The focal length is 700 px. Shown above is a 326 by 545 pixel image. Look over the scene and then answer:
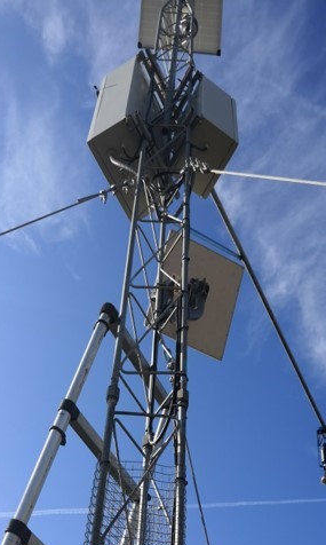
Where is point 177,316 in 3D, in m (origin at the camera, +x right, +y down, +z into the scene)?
(0.19, 0.55, 8.69)

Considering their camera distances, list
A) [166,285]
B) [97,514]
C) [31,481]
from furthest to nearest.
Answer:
[166,285]
[31,481]
[97,514]

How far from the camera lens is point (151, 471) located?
24.6 ft

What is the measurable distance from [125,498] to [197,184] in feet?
19.1

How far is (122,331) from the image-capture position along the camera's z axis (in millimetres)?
7948

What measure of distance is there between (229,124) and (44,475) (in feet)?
20.4

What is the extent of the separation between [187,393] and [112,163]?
463 centimetres

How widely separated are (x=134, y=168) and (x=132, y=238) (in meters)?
1.65

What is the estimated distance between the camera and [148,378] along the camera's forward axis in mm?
9096

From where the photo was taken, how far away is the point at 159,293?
947 centimetres

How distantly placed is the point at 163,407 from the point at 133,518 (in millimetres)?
1334

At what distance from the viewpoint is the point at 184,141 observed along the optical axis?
1081cm

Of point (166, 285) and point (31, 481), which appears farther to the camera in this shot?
point (166, 285)

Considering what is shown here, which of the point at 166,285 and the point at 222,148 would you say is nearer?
the point at 166,285

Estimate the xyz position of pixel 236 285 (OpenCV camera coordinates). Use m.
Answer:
(1.18, 0.21, 11.20)

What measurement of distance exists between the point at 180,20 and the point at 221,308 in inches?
207

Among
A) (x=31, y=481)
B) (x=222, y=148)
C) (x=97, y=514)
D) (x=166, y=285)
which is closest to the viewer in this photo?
(x=97, y=514)

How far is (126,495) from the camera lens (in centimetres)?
774

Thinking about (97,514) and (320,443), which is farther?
(320,443)

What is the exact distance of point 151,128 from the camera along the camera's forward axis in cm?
1078

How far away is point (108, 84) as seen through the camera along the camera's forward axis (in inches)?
449

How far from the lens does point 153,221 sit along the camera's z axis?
10.5m

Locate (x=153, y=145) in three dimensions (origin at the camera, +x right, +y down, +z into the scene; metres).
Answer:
(-0.13, -1.91, 10.78)
